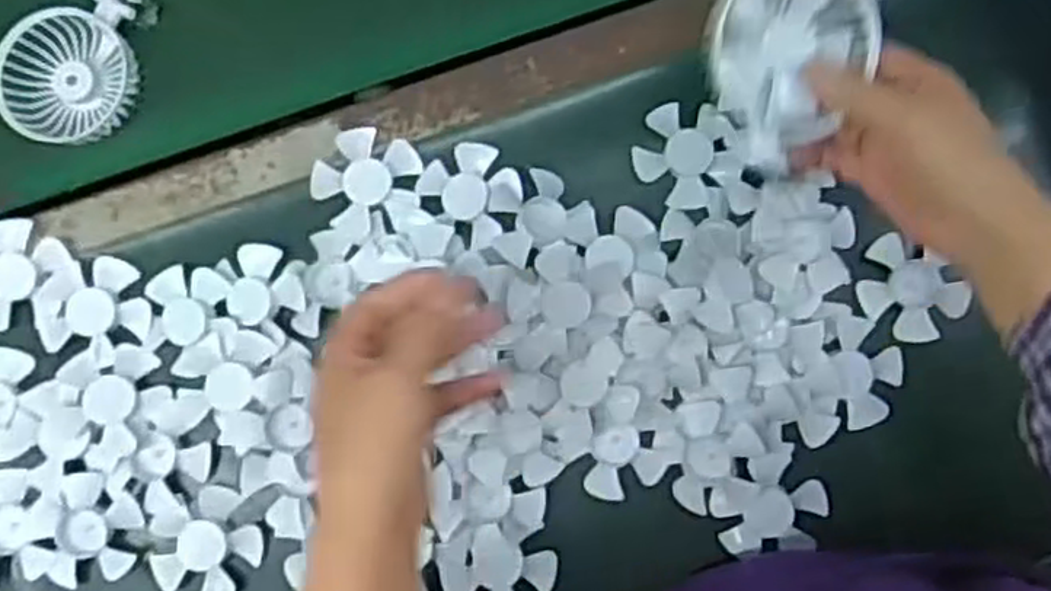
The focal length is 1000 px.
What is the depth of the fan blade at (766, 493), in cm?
63.9
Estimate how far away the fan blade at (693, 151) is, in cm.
67.5
